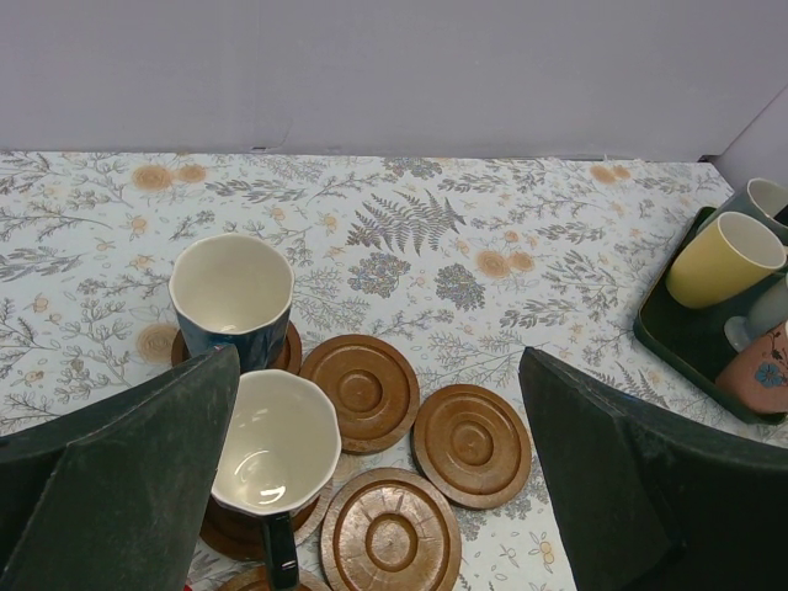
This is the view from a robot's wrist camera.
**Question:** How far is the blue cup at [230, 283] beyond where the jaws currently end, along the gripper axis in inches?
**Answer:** 6.2 inches.

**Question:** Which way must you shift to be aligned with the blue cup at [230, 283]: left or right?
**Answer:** Left.

